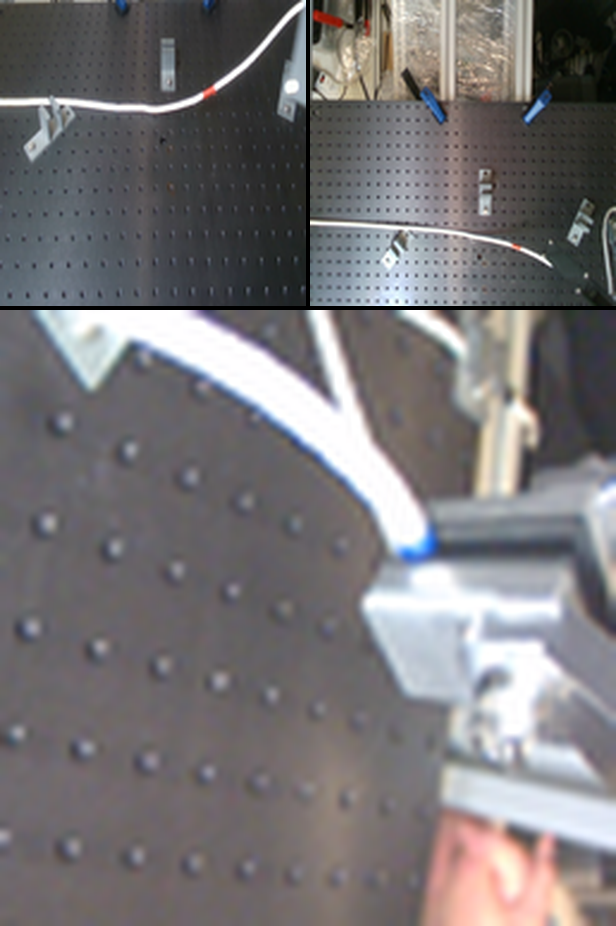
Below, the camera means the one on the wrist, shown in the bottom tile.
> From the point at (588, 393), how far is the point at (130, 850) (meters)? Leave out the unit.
0.788
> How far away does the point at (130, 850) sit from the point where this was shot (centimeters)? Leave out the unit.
27.0
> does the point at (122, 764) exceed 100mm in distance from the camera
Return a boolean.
True
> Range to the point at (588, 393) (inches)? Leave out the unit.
36.0
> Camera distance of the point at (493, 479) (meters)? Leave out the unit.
0.405
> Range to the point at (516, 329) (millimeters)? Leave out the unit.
428
